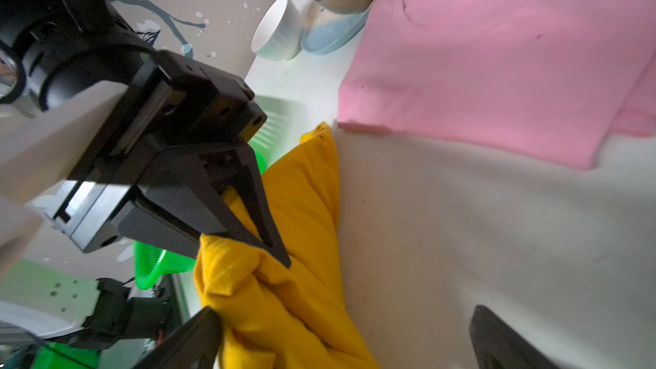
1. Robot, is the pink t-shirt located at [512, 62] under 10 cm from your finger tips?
Nope
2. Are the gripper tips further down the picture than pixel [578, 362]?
Nope
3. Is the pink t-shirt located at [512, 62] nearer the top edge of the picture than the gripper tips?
Yep
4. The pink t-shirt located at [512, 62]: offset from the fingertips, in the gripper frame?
Right by 13.3 cm / up by 7.6 cm / forward by 15.3 cm
